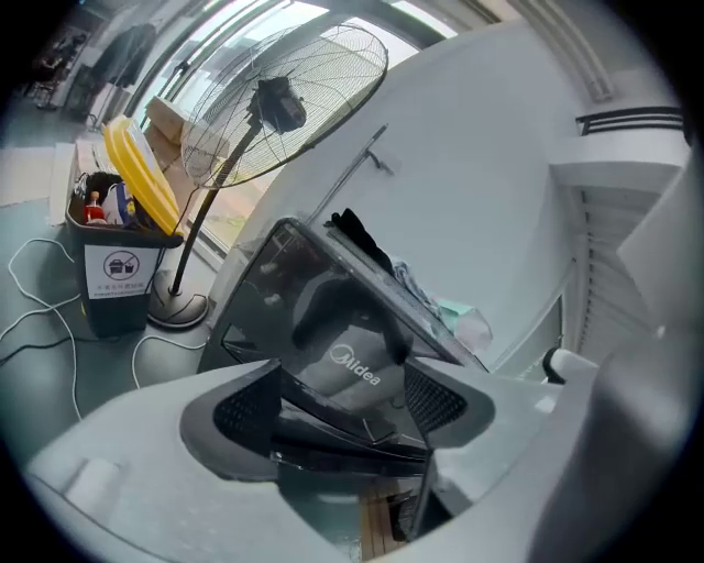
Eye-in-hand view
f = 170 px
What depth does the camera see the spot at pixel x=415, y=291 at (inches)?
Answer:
15 in
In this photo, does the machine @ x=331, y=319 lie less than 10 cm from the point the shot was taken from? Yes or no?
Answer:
yes
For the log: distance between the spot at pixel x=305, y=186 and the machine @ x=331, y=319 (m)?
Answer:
0.80 m
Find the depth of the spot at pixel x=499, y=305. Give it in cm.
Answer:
102 cm
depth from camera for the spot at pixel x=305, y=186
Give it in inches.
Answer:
28 in
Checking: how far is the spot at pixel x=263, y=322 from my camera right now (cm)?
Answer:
8 cm
